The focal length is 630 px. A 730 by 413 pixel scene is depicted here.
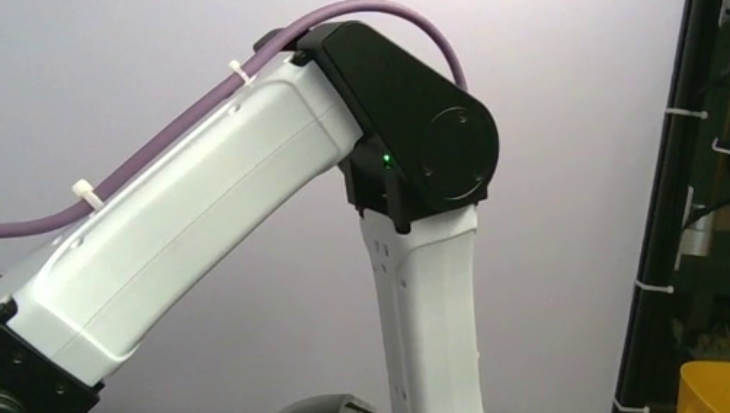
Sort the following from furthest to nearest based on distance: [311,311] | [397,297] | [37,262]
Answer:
[311,311] → [397,297] → [37,262]

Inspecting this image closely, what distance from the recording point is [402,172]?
32.9 cm

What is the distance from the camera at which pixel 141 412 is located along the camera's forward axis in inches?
30.97

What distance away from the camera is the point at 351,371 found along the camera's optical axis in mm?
769

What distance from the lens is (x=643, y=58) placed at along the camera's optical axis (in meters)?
0.70

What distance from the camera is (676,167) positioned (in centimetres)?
70.5

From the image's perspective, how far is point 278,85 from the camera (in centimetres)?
31.0

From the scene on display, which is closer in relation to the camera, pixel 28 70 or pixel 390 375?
pixel 390 375

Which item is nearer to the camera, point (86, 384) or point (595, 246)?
point (86, 384)

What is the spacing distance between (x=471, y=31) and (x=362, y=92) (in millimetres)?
433

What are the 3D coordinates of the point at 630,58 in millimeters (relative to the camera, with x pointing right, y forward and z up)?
(299, 703, 166)

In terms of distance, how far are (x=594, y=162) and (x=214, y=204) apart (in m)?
0.54

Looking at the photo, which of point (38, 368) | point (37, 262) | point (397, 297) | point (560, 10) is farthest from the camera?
point (560, 10)

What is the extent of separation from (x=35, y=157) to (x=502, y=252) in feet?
1.77

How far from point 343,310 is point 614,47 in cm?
43.3

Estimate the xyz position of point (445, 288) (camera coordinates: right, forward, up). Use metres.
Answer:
(0.049, 0.378, -0.050)

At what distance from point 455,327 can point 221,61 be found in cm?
45.5

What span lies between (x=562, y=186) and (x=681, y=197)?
139mm

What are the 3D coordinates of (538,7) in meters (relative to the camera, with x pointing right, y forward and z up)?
(0.191, 0.700, 0.216)

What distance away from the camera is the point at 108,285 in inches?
11.26

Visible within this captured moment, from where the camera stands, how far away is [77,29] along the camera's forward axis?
0.72m

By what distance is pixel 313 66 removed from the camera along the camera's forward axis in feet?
1.02

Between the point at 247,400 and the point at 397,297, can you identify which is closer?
the point at 397,297
